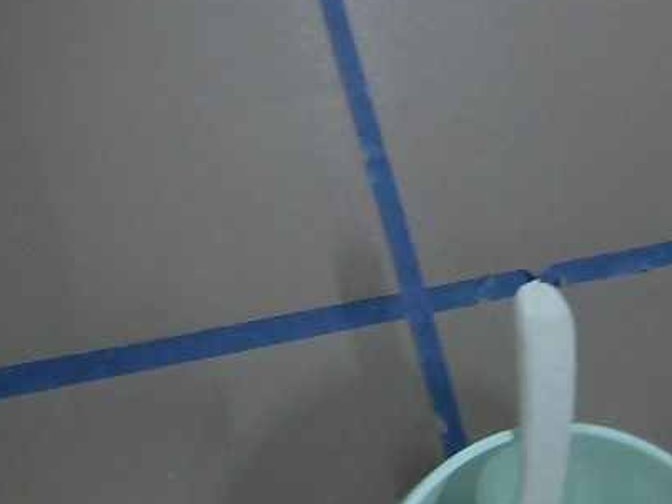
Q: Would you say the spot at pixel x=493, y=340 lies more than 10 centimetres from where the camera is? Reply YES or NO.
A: YES
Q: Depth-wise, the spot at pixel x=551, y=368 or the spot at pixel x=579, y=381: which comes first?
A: the spot at pixel x=551, y=368
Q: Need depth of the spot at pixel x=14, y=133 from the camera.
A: ~27.3 centimetres
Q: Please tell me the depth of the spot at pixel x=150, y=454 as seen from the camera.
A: ~25.7 centimetres
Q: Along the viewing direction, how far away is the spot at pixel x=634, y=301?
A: ~30.7 centimetres
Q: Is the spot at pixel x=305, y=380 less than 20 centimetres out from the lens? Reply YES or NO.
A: NO
